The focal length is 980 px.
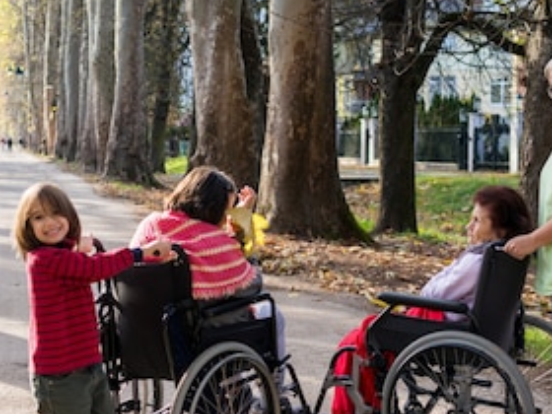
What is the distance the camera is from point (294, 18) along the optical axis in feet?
40.5

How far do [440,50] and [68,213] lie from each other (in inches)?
512

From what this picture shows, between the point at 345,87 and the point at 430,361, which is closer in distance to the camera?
the point at 430,361

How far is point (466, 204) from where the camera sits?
24143mm

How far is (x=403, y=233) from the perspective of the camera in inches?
663

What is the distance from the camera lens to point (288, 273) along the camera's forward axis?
10.5m

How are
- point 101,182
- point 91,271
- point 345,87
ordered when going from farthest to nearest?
point 345,87 > point 101,182 > point 91,271

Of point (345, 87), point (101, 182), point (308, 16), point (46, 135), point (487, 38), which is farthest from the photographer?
point (46, 135)

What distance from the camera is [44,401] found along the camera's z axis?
12.7ft

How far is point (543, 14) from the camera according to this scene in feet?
41.3

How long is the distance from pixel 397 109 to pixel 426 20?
1784mm

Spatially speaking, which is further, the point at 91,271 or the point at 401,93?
the point at 401,93

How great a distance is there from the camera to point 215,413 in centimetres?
419

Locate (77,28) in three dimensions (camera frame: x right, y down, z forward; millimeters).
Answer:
(-7858, -7070, 38719)

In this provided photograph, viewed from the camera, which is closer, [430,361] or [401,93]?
[430,361]

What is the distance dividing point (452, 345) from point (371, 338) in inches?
17.2

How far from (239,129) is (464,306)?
995 centimetres

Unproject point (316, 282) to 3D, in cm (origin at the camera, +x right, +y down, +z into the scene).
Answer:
(41, 78, 1009)

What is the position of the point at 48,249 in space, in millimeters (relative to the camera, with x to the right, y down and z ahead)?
(-897, 167, 3831)

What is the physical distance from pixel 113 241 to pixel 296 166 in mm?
2582

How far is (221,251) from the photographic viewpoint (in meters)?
4.26

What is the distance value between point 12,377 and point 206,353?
2.79m

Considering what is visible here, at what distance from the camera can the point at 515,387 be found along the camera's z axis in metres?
4.07
